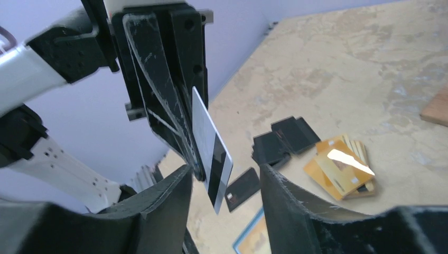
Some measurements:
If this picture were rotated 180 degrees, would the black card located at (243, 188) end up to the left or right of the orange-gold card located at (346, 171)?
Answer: right
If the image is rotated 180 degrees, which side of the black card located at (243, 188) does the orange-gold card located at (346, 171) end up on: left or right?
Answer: left
